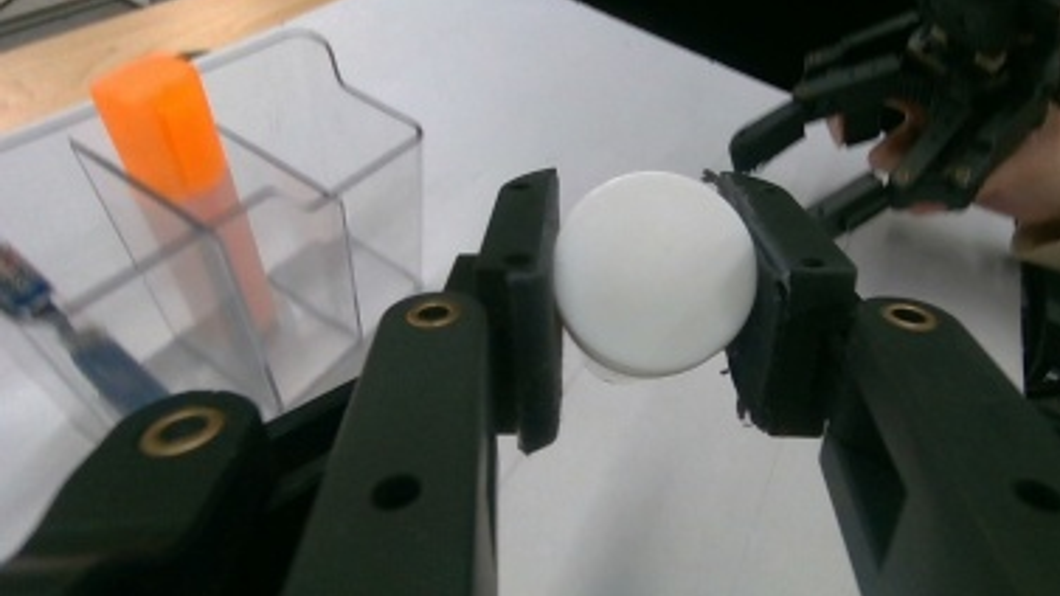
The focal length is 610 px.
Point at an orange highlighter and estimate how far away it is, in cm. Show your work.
Pixel: (150, 99)
Edge pixels: (135, 64), (261, 330)
Size in pixels = sqrt((261 - 135)^2 + (330 - 64)^2) = 294 px
Actual size: about 8.3 cm
Depth = focal length * actual size / size in pixels = 610 * 8.3 / 294 = 17.2 cm
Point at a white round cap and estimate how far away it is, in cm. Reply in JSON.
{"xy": [656, 262], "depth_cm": 9.6}
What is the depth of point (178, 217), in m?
0.162
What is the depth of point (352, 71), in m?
0.386
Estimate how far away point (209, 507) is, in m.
0.052
